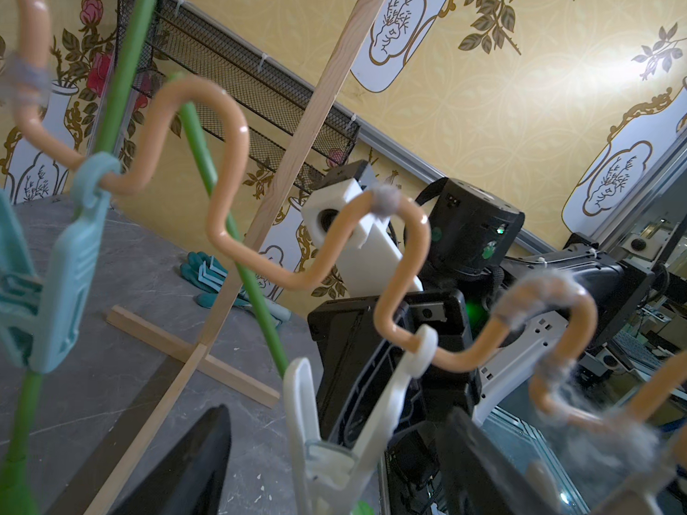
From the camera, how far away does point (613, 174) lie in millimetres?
688

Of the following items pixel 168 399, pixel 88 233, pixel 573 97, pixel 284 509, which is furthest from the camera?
pixel 573 97

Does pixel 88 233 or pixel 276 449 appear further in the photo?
pixel 276 449

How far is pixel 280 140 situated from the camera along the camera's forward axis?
648mm

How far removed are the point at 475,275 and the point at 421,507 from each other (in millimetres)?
407

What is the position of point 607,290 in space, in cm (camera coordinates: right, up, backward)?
(31.1, -3.6, -38.5)

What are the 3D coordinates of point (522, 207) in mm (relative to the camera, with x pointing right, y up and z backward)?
(396, 105, -711)

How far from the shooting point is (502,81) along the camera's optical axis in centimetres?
62.5

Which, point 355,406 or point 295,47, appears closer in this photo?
point 355,406

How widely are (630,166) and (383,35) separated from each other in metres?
0.580

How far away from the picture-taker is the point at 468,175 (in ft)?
2.252

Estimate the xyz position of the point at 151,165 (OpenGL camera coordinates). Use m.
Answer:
(-0.049, 0.022, -0.076)

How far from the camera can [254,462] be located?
15.77 inches

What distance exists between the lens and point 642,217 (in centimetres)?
69.3

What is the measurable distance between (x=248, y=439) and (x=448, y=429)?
408mm

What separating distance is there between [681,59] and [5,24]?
112.0cm

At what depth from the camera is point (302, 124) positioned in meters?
0.342

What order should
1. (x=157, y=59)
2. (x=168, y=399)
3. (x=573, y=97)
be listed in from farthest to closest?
1. (x=573, y=97)
2. (x=157, y=59)
3. (x=168, y=399)

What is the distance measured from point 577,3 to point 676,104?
28.2cm

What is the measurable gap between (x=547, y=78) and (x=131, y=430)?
86.8 centimetres

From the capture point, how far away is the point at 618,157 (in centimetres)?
67.7

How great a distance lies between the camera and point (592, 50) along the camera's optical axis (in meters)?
0.609

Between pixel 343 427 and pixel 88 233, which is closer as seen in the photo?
pixel 88 233
